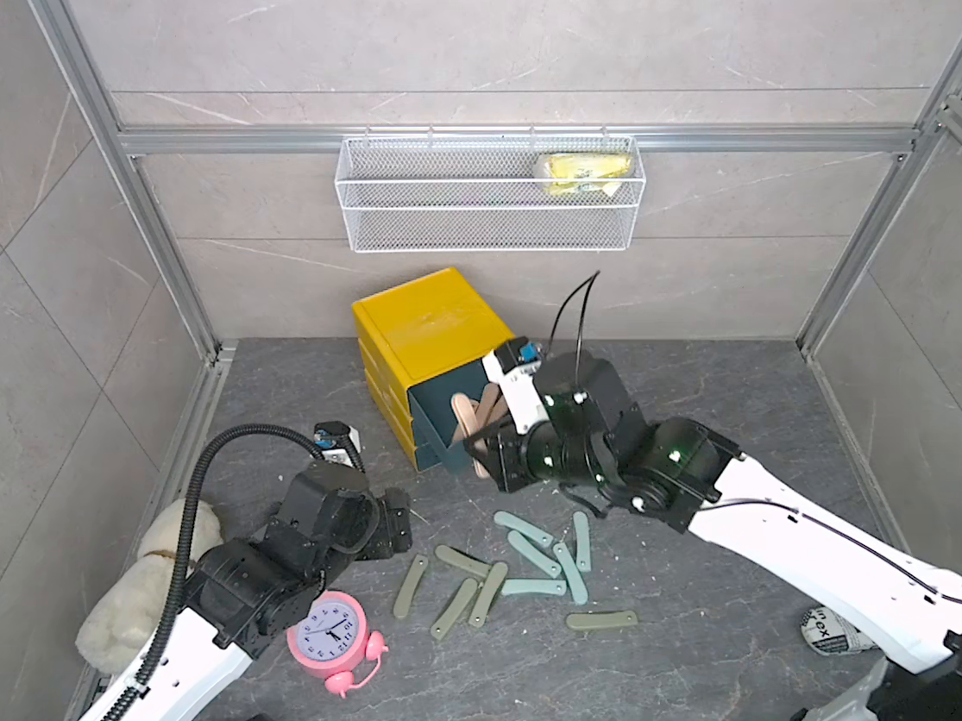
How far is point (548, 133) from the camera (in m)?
0.92
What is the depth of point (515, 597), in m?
0.91
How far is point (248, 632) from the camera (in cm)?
46.9
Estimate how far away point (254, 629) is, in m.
0.48
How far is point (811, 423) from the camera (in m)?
1.12
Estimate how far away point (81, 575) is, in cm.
89.2
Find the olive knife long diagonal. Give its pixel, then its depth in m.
(498, 574), 0.919 m
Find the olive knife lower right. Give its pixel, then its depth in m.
(579, 620), 0.882 m
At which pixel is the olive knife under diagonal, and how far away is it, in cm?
(442, 626), 87.8 cm
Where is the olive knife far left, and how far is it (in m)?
(400, 605), 0.893 m
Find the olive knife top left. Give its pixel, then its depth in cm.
(468, 561), 93.9 cm
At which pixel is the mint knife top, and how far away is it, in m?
(541, 536), 0.963 m
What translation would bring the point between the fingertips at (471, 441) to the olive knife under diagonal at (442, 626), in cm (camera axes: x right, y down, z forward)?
-4.2, 27.0, 16.4
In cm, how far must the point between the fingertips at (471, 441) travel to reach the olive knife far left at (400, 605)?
32.2
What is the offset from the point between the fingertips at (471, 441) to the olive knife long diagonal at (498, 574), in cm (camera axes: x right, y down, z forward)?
3.7, 21.0, 20.6
